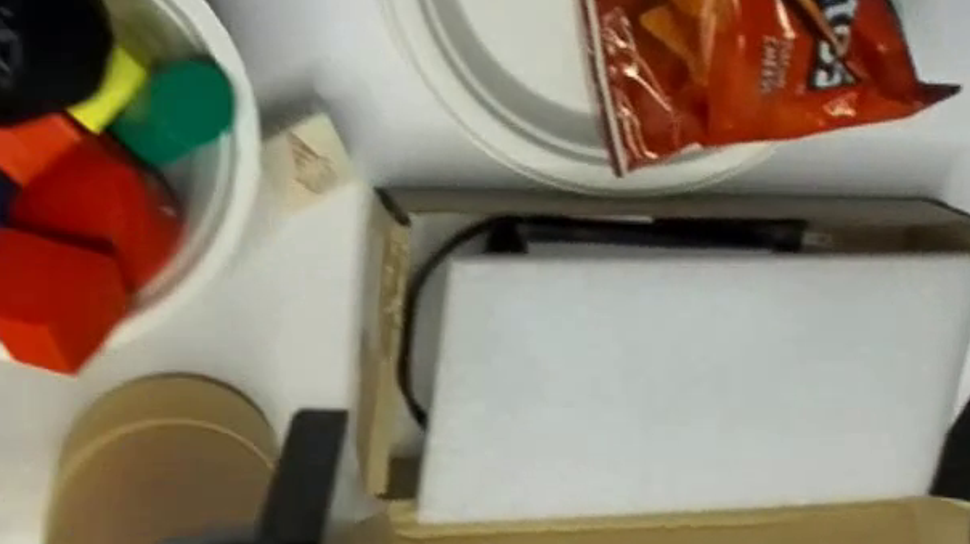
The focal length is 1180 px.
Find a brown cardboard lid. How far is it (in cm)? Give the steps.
Position in the image: (166, 467)
Opposite edges: (47, 532), (261, 414)
Apparent size = √((261 - 47)² + (532 - 414)²) = 244 px
Physical size ≈ 9.7 cm
Distance from the camera = focal length × physical size / apparent size = 1180 × 9.7 / 244 = 46.9 cm
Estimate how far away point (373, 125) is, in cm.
47.3
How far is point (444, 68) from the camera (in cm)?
45.2
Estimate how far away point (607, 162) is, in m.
0.481
